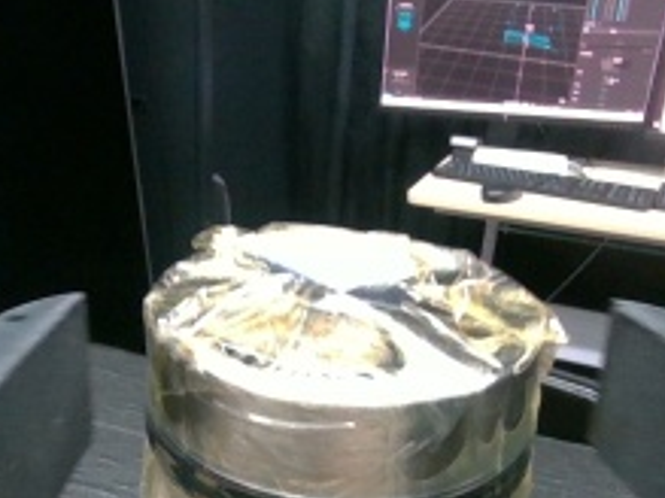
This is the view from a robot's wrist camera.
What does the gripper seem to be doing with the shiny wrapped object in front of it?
Reaching to grasp it
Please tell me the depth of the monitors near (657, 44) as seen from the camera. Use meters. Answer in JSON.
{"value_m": 1.64}
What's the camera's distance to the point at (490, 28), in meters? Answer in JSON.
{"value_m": 1.73}
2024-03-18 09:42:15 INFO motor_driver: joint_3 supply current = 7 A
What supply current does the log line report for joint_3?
7 A
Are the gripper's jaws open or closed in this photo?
Open
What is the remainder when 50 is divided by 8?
The remainder is 2, because 8 times 6 is 48.
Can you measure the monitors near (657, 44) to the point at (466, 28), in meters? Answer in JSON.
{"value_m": 0.44}
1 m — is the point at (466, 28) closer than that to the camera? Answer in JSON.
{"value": false}
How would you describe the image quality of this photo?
The photo is soft and grainy, with bright, washed-out glare on the shiny surface.
